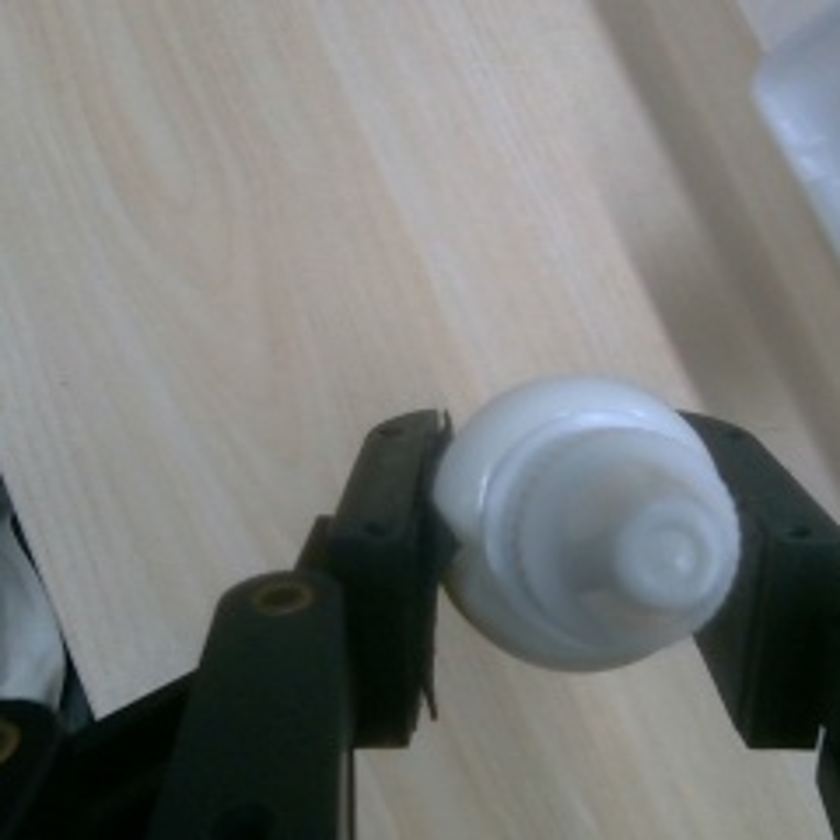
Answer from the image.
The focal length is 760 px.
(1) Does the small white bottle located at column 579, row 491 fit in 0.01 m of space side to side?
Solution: No.
